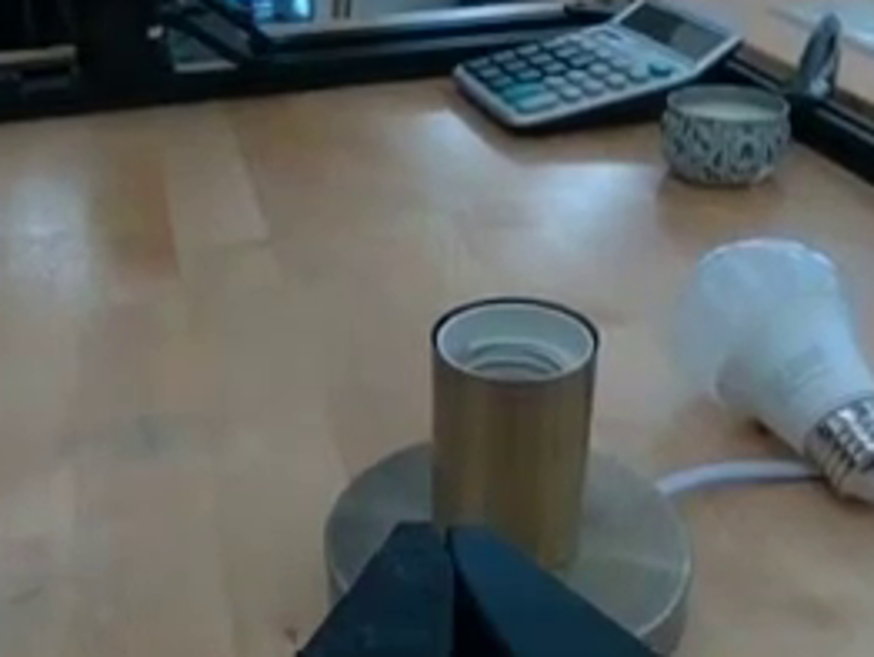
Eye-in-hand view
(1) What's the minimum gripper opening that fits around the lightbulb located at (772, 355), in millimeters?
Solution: About 43 millimeters, judging by the image.
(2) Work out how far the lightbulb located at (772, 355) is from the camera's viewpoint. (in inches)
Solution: 13.2 inches or so.
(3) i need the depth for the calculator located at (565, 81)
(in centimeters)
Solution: The depth is 63.8 centimeters.
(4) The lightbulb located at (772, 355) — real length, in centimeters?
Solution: Looks like 8.6 centimeters.
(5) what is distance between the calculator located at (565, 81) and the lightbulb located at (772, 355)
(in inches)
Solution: It comes to 13.6 inches.
